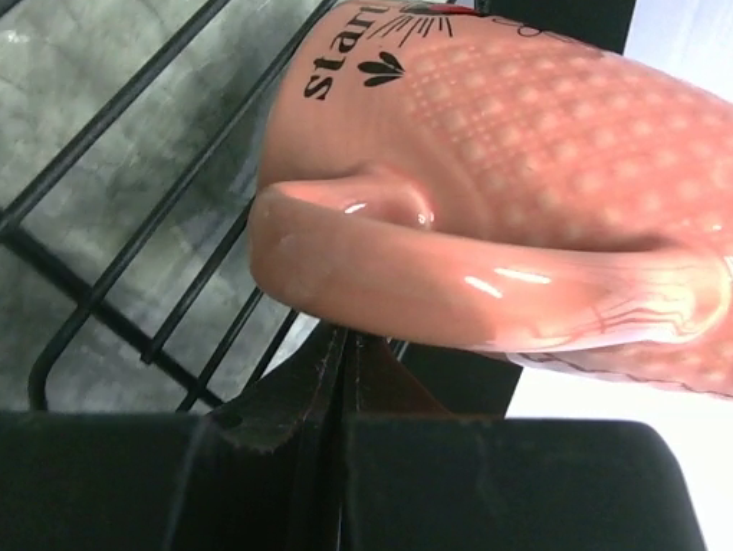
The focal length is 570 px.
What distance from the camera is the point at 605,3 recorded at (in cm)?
17.3

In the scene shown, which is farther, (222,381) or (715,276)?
(222,381)

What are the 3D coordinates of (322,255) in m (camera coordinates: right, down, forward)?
(-0.006, -0.003, 0.083)

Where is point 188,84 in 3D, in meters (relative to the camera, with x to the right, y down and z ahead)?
(-0.036, -0.038, 0.111)

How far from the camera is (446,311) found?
79mm

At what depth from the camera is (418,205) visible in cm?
9.2

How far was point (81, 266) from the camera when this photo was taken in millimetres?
104

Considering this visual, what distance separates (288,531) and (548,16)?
18.6 cm

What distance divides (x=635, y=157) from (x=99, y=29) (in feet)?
0.290

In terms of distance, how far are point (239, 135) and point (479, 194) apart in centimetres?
6.5

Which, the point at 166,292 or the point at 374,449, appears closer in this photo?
the point at 374,449

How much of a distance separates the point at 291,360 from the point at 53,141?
54 millimetres

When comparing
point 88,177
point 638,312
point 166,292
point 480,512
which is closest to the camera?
point 480,512

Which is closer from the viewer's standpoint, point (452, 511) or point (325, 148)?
point (452, 511)

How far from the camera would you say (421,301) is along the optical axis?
3.15 inches

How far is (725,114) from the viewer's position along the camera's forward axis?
9.0 cm

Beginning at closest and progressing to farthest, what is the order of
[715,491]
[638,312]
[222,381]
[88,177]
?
[638,312] → [88,177] → [222,381] → [715,491]

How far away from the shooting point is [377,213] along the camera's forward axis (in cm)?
9.0

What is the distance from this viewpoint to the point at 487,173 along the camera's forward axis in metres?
0.089

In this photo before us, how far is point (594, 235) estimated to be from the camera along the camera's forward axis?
0.084 m

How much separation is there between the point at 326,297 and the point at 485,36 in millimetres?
58

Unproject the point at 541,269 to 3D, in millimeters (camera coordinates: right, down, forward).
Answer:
(24, -1, 78)
